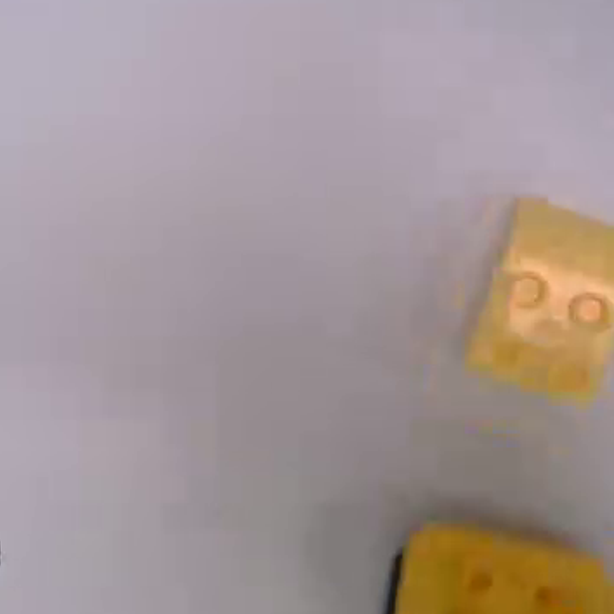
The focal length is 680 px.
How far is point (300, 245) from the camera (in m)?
0.18
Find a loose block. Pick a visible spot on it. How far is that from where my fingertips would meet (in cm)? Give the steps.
Where the fingertips would meet: at (316, 533), depth ≈ 9.5 cm
Loose block: at (559, 300), depth ≈ 15.1 cm
Forward = object depth - fingertip depth = 15.1 - 9.5 = 5.6 cm
Right of the fingertips ≈ 5.4 cm
Down from the fingertips ≈ -3.2 cm
Straight-line distance = √(forward² + right² + down²) = √(5.6² + 5.4² + (-3.2)²) = 8.4 cm
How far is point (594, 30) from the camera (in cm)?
16.5
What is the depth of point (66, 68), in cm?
19.1
